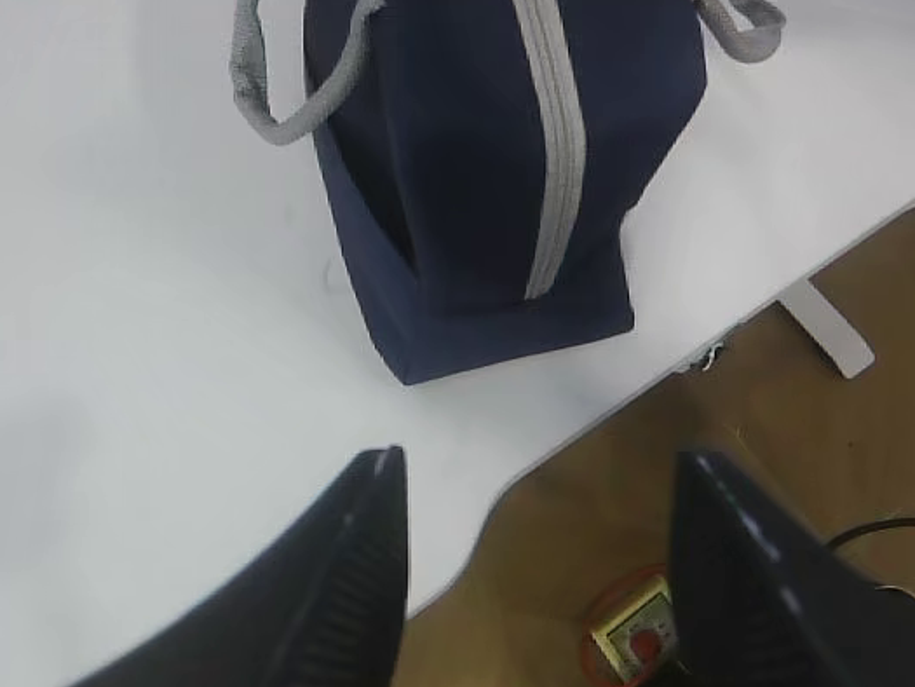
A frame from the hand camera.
* **TCP to the bag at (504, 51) along tool axis:** 19.4cm
* **fingertip line-up move for the bag:** 1.1cm left / 4.6cm up
